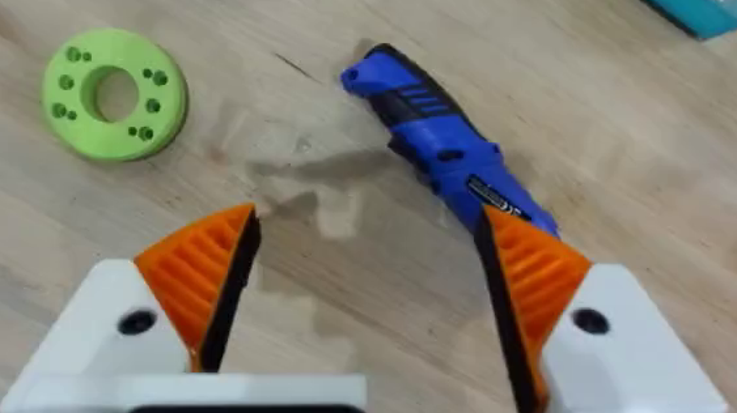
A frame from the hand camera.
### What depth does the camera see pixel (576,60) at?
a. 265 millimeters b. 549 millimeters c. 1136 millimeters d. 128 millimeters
a

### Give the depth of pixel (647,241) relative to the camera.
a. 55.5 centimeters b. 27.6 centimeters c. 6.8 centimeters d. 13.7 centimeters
b

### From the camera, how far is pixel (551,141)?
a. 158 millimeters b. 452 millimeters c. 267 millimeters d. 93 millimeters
c

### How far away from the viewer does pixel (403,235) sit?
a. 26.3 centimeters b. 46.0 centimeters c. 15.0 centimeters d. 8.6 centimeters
a

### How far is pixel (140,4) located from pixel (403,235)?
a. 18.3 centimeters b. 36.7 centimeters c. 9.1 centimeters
a

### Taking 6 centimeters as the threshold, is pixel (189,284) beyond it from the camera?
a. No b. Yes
b

